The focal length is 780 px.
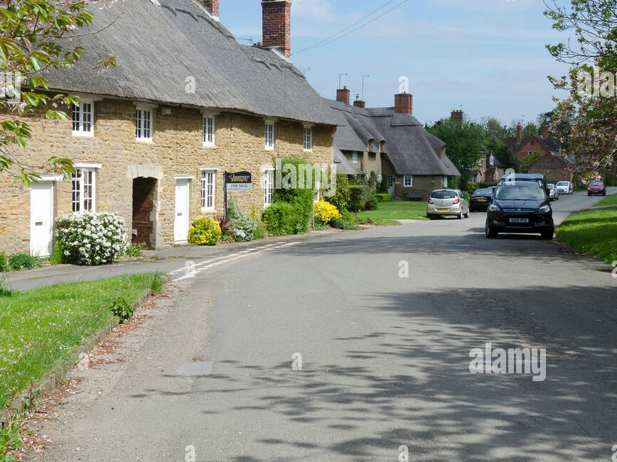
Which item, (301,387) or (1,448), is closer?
(1,448)

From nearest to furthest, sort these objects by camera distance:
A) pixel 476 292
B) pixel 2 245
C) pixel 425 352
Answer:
pixel 425 352
pixel 476 292
pixel 2 245

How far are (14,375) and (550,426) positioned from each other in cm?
462

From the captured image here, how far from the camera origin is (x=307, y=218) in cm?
3519

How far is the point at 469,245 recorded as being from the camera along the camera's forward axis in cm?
2464

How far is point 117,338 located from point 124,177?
1468cm

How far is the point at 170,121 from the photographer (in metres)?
26.4

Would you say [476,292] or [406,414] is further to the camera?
[476,292]

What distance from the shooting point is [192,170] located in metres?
28.0

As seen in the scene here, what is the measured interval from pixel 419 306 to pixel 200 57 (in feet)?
67.8

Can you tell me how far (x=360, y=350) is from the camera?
9118 mm

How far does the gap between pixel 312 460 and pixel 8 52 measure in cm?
359

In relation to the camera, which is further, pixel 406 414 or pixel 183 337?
pixel 183 337

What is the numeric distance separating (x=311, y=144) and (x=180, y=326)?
28.8m

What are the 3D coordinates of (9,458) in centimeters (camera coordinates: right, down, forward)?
(-210, 160, 551)

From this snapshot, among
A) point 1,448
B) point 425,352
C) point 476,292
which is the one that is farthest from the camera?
point 476,292

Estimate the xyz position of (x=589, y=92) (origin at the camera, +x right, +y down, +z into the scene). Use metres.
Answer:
(9.66, -4.77, 26.91)

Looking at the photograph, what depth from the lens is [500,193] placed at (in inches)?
1089

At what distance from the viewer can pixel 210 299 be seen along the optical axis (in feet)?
45.1

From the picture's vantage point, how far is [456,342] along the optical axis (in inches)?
373

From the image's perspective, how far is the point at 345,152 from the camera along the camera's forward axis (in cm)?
6621

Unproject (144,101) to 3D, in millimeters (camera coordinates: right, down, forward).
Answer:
(-5196, -4125, 24630)

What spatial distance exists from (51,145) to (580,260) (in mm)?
14196
